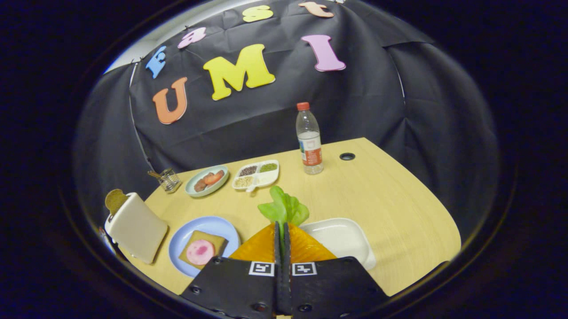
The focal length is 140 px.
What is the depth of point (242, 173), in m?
0.521
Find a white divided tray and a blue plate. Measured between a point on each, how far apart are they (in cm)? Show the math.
White divided tray: at (263, 178), depth ≈ 45.6 cm
Blue plate: at (211, 225), depth ≈ 27.6 cm
Difference across the image ≈ 15.3 cm
Depth difference = 45.6 - 27.6 = 18.0 cm
Total distance = √(difference across the image² + depth difference²) = √(15.3² + 18.0²) = 23.6 cm
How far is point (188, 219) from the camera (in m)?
0.321
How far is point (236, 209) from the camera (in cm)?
35.1
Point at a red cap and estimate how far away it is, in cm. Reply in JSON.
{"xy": [302, 105], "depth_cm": 34.2}
